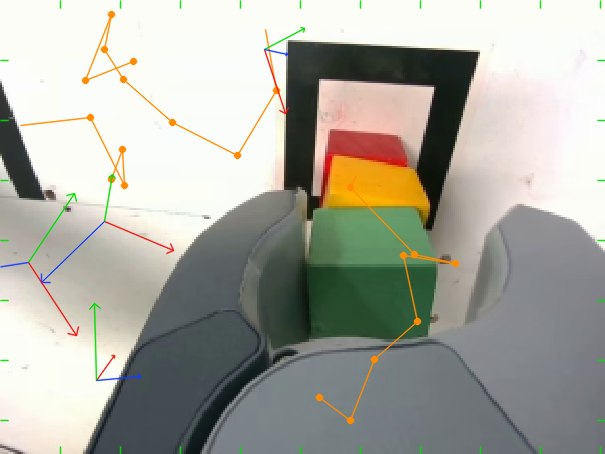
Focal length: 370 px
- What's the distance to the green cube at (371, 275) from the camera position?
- about 11.5 centimetres
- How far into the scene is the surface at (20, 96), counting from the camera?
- about 21.9 centimetres
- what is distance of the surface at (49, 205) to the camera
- about 25.9 centimetres
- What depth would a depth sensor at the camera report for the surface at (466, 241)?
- about 24.1 centimetres
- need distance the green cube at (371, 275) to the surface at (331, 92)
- about 12.4 centimetres
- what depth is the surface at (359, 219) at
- about 13.6 centimetres
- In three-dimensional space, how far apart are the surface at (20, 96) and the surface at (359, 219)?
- about 22.1 centimetres
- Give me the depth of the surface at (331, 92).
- about 20.1 centimetres
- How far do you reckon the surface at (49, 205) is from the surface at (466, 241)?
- about 28.8 centimetres
